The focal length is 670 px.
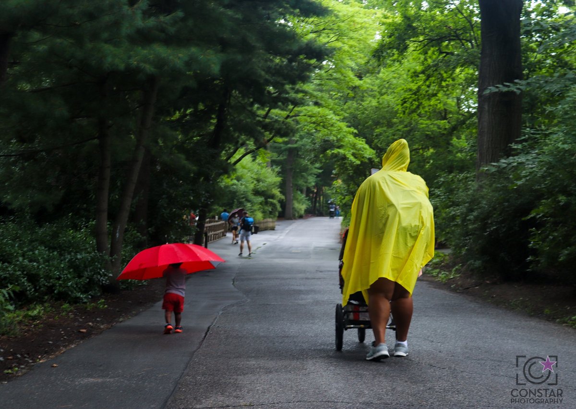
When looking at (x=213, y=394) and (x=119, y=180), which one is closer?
(x=213, y=394)

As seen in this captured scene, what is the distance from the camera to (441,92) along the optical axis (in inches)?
1022

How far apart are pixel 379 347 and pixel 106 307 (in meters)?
6.55

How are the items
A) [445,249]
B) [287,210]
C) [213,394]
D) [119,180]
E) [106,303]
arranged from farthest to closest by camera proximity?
[287,210] > [445,249] > [119,180] > [106,303] > [213,394]

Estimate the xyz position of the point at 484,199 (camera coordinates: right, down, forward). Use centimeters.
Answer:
(419, -11, 1427)

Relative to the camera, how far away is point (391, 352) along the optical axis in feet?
22.7

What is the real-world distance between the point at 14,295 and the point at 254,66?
790cm

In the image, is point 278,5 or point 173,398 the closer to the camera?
point 173,398

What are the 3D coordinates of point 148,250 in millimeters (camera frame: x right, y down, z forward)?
(-1868, 611, 8953)

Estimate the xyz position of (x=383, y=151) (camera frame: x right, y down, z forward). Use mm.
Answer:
(4927, -2755, 34562)

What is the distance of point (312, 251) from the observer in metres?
30.4

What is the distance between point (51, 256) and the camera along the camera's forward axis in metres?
10.9

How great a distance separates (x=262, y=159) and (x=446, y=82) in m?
9.54

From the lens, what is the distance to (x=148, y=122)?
1309 cm

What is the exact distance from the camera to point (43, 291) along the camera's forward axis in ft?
34.1

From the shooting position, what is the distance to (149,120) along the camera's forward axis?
13.1 m

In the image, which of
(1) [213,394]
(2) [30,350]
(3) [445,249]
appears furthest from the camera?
(3) [445,249]

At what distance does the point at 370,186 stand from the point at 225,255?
2037 centimetres

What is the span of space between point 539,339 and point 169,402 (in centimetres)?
492

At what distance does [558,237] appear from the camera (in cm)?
1065

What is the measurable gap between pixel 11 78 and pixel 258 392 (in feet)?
23.7

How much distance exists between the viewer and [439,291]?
1465 cm

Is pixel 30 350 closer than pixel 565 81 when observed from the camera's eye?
Yes
